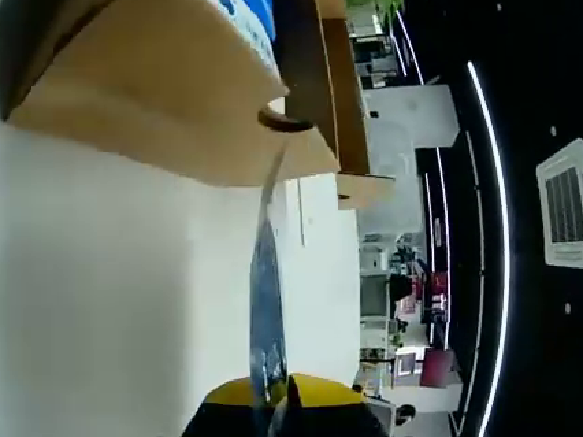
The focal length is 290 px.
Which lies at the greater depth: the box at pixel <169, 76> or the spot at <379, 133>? spot at <379, 133>
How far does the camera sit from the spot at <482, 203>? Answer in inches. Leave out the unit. 154.8
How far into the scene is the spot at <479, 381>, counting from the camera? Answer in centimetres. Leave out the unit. 337.1
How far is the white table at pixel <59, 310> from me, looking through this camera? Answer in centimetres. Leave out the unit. 8.6
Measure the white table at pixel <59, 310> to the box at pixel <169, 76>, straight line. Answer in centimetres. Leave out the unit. 10.0
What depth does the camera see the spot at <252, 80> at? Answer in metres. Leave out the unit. 0.081
